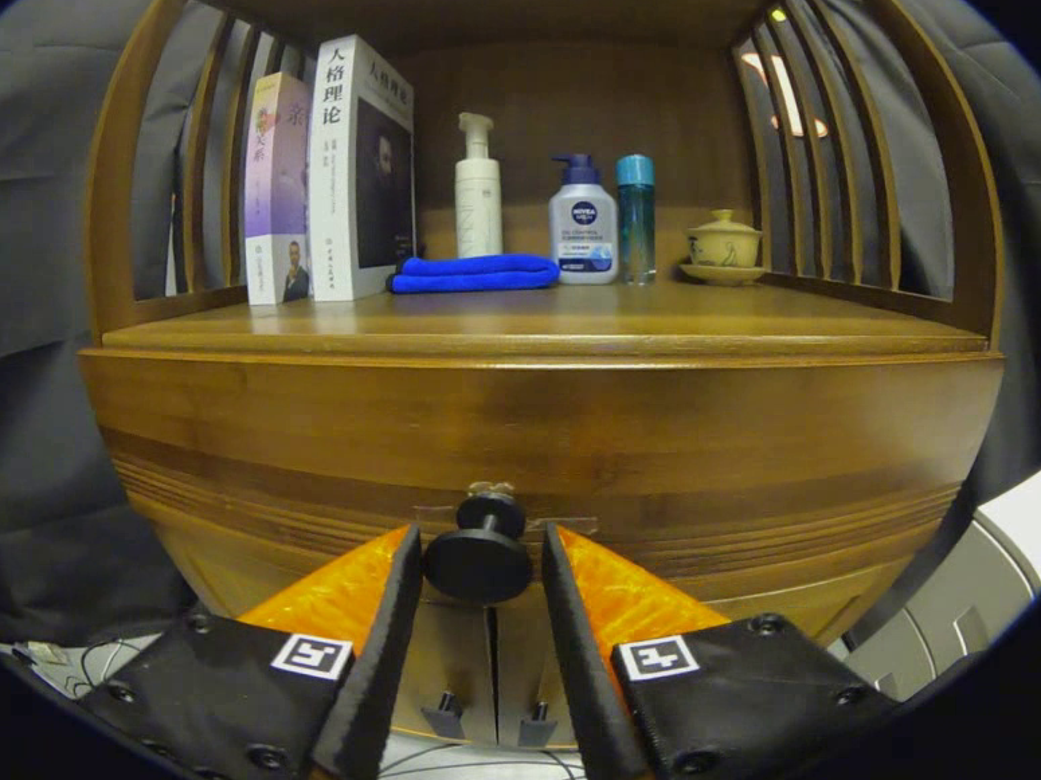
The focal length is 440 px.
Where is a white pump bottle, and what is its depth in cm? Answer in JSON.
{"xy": [474, 169], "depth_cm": 38.9}
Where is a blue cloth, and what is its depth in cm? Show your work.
Position in the image: (480, 274)
Edges: (392, 276), (557, 270)
Size in pixels = √((557 − 392)² + (276 − 270)²) = 165 px
Real size ≈ 13.7 cm
Depth = focal length × real size / size in pixels = 440 × 13.7 / 165 = 36.5 cm
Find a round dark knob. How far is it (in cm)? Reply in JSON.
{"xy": [474, 559], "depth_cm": 11.8}
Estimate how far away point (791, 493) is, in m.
0.14
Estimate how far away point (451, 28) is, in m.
0.39
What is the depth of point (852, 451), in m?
0.14
